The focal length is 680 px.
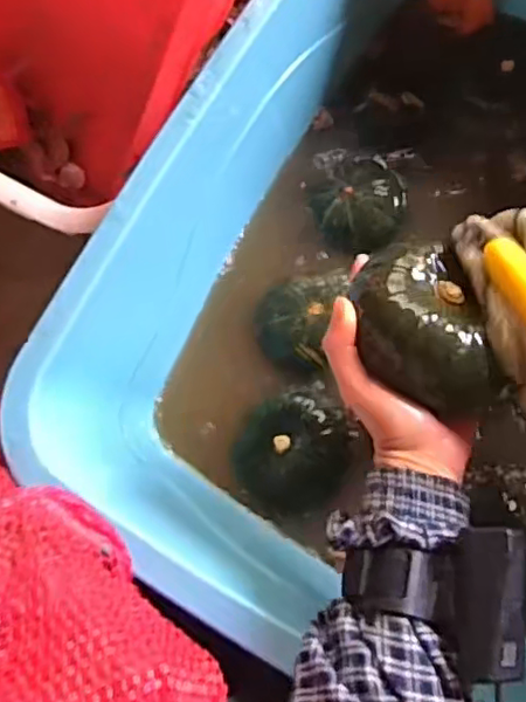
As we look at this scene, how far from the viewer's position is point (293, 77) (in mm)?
579

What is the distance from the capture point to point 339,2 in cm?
57.3

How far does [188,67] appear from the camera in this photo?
1.770ft

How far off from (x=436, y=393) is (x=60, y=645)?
0.220 metres

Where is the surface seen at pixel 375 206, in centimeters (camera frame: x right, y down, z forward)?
(10.8, -13.9, 62.4)

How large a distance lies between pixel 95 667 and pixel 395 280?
239 millimetres

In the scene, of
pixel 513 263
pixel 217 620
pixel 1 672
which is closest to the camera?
pixel 1 672

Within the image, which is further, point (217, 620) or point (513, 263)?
point (217, 620)

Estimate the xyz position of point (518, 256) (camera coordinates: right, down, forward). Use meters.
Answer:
(0.151, -0.056, 0.381)

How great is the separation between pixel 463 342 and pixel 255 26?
0.296 metres

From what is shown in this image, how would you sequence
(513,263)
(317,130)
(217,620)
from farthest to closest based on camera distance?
(317,130), (217,620), (513,263)

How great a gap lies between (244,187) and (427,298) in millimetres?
266

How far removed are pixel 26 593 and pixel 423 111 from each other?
0.500 metres

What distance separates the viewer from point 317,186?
25.33 inches

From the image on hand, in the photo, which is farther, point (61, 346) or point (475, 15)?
point (475, 15)

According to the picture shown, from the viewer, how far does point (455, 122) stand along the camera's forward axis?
2.095 ft

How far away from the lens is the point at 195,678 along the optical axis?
342 mm

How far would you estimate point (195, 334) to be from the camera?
2.078 ft

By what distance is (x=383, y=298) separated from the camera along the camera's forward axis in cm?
40.8

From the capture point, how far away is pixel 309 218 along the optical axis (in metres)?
0.633

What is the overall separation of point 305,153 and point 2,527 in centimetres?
41.1

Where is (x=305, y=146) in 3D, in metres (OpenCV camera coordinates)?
(0.043, -0.204, 0.652)

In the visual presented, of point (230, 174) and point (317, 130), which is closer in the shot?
point (230, 174)
